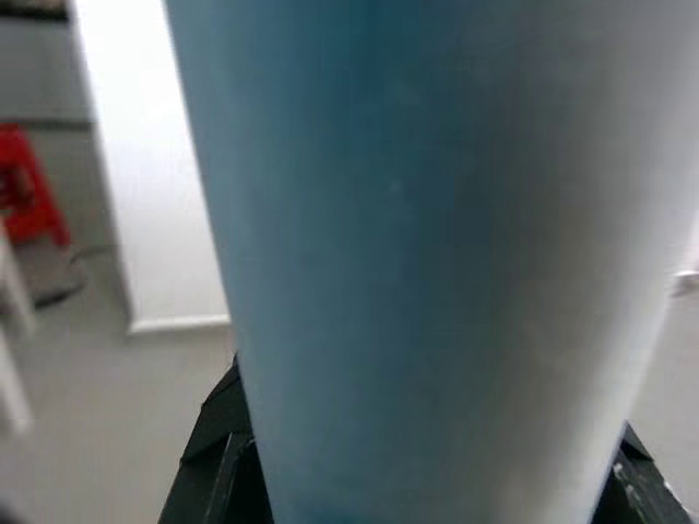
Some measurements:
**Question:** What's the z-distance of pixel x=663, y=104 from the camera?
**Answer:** approximately 3.9 cm

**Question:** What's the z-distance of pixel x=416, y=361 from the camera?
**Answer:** approximately 4.9 cm

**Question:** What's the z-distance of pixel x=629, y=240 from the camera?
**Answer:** approximately 4.4 cm

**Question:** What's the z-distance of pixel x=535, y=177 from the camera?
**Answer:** approximately 4.0 cm

